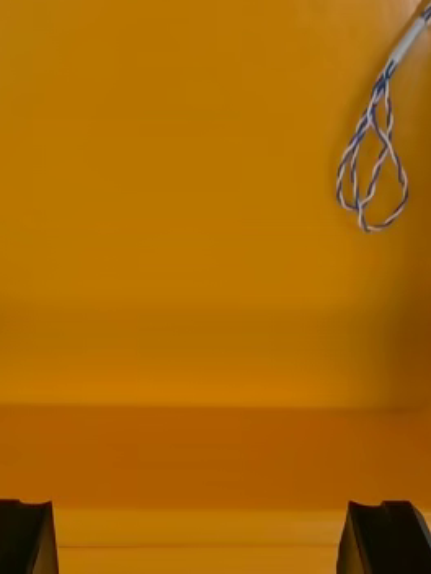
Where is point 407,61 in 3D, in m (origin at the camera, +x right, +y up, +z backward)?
(0.080, 0.094, -0.260)

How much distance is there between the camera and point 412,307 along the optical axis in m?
0.299

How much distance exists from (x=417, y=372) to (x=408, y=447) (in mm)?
36

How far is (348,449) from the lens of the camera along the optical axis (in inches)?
11.39

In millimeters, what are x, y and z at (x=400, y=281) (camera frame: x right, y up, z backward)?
(83, 3, -294)

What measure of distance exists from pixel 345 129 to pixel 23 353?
0.170 m

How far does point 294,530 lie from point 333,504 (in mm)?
18

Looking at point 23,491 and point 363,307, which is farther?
point 363,307

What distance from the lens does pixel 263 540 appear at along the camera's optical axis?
254 millimetres

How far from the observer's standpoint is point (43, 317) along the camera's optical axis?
28.3 cm

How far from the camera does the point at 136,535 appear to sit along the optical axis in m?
0.248

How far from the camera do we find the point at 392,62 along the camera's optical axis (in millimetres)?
255

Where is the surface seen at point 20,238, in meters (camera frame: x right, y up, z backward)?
(-0.082, 0.020, -0.270)

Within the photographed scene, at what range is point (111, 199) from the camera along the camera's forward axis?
26.8 cm

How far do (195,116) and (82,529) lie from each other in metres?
0.164

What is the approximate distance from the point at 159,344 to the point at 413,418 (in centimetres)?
12.6

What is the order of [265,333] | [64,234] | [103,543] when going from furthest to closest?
[265,333]
[64,234]
[103,543]

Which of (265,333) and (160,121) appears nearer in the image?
(160,121)

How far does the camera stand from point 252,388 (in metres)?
0.305

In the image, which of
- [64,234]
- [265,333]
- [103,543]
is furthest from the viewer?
[265,333]

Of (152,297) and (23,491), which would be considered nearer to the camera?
(23,491)

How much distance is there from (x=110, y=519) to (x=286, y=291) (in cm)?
11.7

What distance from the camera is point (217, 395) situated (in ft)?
1.000
